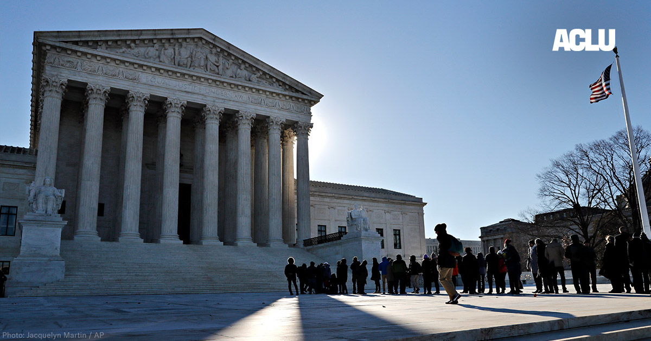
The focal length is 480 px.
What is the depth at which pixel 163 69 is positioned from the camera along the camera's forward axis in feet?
111

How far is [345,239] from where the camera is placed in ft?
102

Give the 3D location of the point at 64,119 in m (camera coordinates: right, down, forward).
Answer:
(-19.36, -3.80, 35.47)

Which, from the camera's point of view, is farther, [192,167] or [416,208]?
[416,208]

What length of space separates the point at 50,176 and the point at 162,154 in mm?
8069

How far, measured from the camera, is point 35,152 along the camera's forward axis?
3522 cm

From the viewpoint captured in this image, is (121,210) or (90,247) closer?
(90,247)

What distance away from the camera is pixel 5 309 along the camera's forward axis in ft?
38.9

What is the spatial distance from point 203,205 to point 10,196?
513 inches

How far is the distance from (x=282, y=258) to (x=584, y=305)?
24585 mm

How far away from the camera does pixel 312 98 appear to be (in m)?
40.2

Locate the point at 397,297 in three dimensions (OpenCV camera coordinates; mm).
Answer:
(2461, 4305, 16266)

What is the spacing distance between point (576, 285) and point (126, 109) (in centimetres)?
3093

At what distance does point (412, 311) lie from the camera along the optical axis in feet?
29.4

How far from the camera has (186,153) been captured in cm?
4000

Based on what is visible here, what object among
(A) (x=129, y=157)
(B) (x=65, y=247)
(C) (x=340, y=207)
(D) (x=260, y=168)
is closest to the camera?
(B) (x=65, y=247)

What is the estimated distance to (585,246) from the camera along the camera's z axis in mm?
14461

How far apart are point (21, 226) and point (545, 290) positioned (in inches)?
872

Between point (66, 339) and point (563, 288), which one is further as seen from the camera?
point (563, 288)

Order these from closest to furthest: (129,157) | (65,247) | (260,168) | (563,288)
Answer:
(563,288), (65,247), (129,157), (260,168)

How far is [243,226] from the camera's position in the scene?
115 ft

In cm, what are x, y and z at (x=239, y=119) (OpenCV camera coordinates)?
(-660, -389, 3675)

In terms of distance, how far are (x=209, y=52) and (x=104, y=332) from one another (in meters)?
32.7
